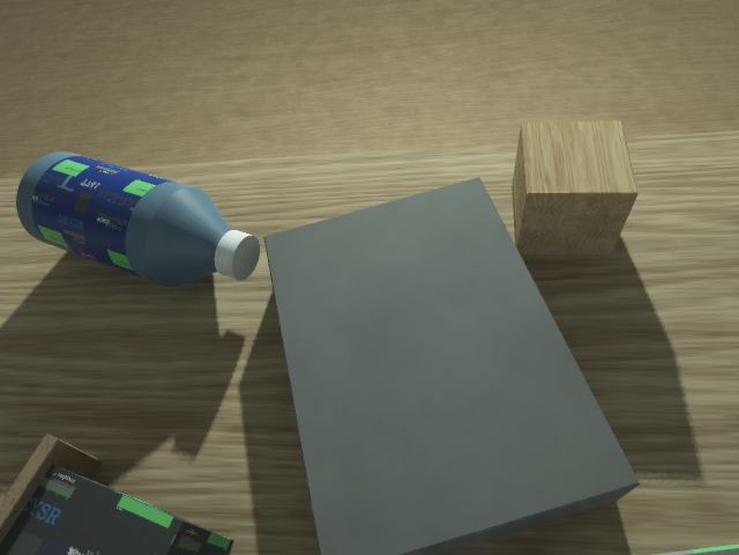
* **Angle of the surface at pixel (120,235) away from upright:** 45 degrees
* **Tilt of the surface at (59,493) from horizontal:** 0 degrees
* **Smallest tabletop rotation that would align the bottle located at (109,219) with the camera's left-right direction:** 24 degrees
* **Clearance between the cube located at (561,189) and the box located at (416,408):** 0.012 m
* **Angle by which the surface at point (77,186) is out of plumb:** 81 degrees
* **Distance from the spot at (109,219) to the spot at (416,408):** 0.222 m
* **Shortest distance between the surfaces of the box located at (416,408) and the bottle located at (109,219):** 0.005 m
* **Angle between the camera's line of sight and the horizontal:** 56 degrees
